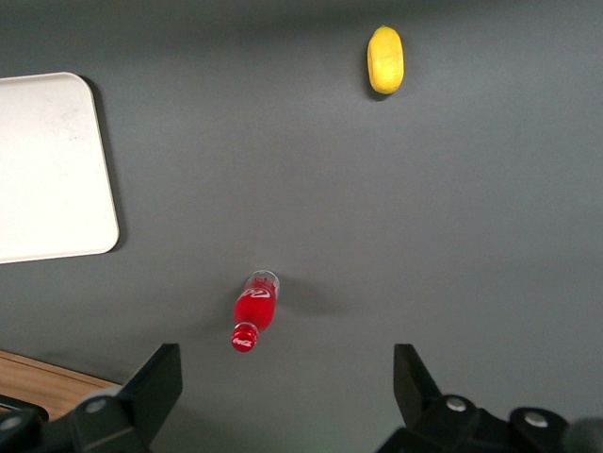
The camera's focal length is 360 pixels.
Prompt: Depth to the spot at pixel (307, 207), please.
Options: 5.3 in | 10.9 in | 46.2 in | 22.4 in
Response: 22.4 in

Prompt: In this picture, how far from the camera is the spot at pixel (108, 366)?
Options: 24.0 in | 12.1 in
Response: 24.0 in

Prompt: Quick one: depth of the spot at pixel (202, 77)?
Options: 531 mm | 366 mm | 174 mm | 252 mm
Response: 531 mm

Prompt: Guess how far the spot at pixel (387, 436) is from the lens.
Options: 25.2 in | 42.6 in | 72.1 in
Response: 25.2 in

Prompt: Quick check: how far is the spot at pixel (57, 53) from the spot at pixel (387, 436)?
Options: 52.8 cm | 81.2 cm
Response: 81.2 cm

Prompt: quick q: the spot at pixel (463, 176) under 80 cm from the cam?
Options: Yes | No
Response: Yes

